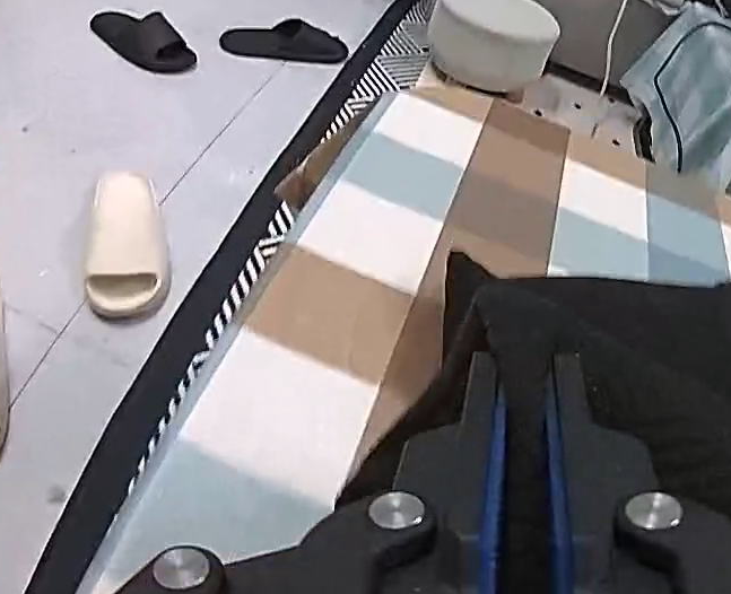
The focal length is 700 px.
If I'm looking through this camera, how far away is the surface at (263,163)? A rough figure will do.
135 centimetres
Let me know the depth of the surface at (20,340). A rough figure will do.
93 centimetres
Is the distance from the camera to the surface at (727,115) smaller than the distance from the camera to the surface at (43,461)? Reply YES or NO.
NO
Nearer to camera: the surface at (384,71), or the surface at (627,543)?
the surface at (627,543)
